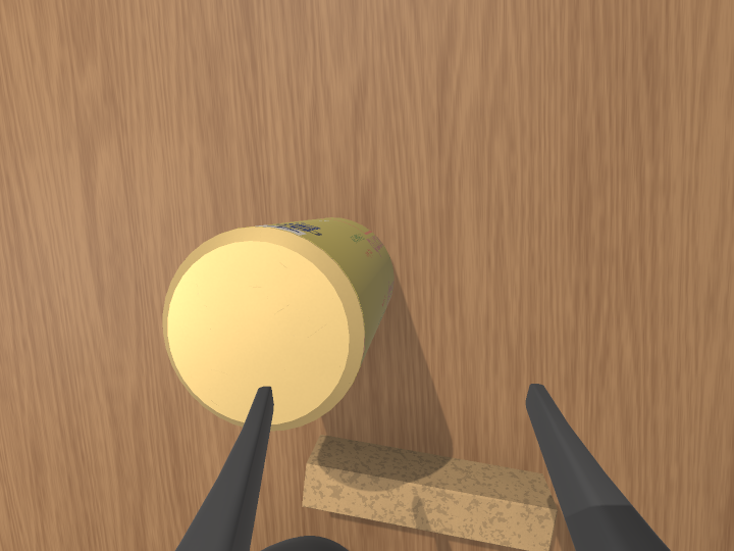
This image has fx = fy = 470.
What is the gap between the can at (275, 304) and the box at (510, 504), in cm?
Around 6 centimetres.
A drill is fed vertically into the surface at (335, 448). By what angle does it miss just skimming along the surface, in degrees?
Around 0 degrees.
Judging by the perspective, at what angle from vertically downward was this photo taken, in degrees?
Around 11 degrees.
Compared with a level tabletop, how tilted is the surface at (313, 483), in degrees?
Around 0 degrees.
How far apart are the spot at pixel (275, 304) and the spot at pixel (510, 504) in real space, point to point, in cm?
Around 17 centimetres.
